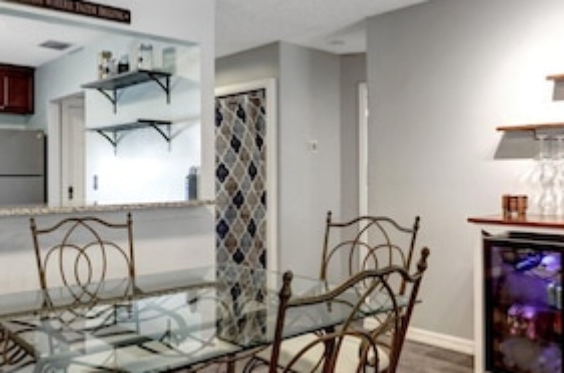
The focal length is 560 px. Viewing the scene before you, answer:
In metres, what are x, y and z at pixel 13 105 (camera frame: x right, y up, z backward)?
(-2.77, 0.84, -5.39)

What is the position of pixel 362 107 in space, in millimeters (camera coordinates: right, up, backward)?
(762, 796, -5660)

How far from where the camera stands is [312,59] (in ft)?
17.9

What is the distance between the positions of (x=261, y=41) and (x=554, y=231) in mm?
3108

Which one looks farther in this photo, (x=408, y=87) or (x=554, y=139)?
(x=408, y=87)

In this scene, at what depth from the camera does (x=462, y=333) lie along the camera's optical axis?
390 centimetres

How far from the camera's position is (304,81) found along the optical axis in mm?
5394

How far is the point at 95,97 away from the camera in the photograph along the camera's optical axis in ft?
16.4

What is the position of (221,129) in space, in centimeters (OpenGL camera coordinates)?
(-68, 62, -591)

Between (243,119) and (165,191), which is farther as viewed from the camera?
(243,119)

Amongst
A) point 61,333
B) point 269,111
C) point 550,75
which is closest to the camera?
point 61,333

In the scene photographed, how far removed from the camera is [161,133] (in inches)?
171

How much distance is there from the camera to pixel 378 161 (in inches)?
171

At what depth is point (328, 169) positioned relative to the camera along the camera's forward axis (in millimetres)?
5597

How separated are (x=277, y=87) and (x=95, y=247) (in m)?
2.64

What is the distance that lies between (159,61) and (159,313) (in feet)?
8.52

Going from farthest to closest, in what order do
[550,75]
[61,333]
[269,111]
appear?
[269,111] → [550,75] → [61,333]

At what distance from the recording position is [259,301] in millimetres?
2293

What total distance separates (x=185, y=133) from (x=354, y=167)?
2.12 metres

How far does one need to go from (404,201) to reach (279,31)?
5.91 feet

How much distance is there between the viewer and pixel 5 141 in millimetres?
5054

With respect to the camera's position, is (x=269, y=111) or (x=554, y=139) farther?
(x=269, y=111)

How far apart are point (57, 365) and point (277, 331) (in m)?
0.74
